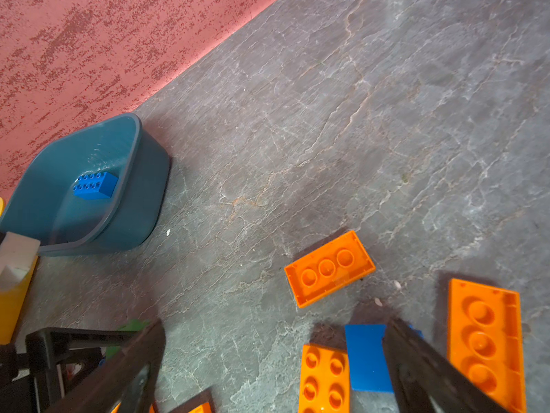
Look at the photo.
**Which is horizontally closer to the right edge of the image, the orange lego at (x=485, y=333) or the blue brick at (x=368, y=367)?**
The orange lego

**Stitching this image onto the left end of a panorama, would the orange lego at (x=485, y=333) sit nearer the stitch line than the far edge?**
Yes

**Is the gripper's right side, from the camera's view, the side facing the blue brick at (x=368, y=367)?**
Yes

